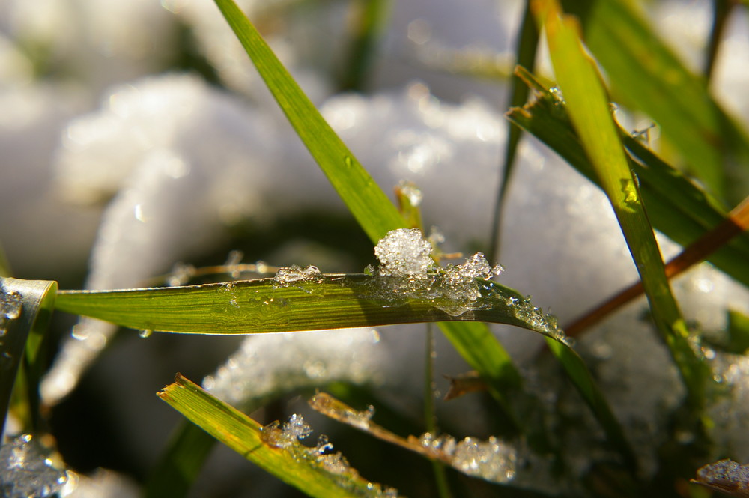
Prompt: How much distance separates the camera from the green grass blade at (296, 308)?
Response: 6.6 cm

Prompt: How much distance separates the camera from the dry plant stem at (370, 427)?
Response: 7.4 cm

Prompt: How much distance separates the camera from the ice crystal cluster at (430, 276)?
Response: 6.6 cm

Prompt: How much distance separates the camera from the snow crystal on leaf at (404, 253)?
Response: 6.6 cm

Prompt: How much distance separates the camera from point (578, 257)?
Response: 8.7 cm

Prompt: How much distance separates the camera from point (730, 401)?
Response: 7.6 cm

